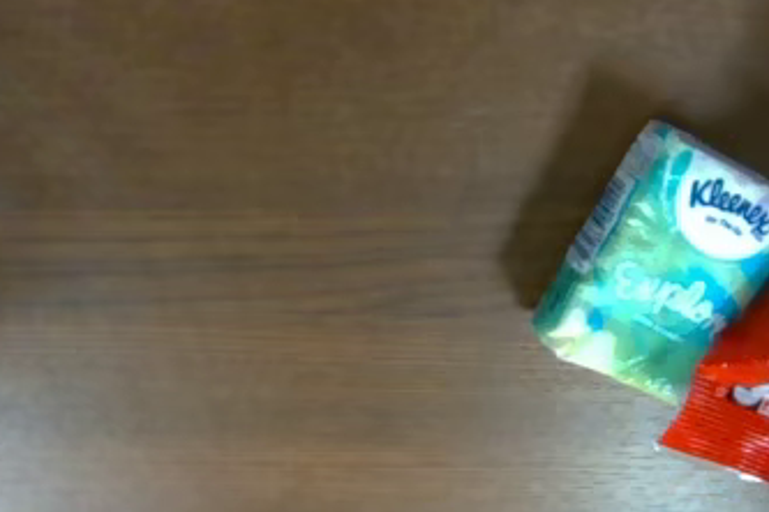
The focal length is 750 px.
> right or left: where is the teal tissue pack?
right
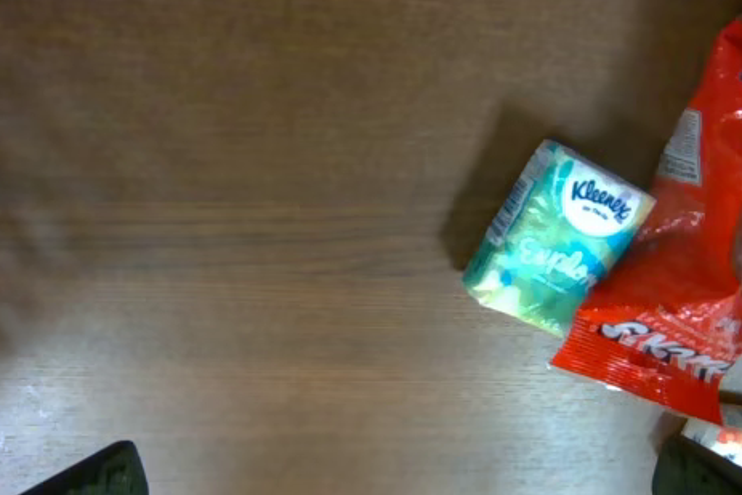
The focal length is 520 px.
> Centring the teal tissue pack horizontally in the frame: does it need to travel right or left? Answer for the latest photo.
left
